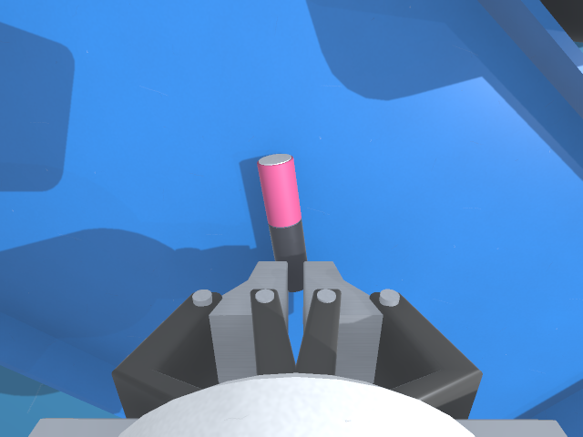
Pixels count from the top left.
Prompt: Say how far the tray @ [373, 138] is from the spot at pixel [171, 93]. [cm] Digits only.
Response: 5.8

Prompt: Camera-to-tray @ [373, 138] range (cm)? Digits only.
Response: 10.2

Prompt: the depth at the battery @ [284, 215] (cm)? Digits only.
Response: 10.2

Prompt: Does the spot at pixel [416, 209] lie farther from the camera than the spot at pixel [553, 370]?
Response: No.

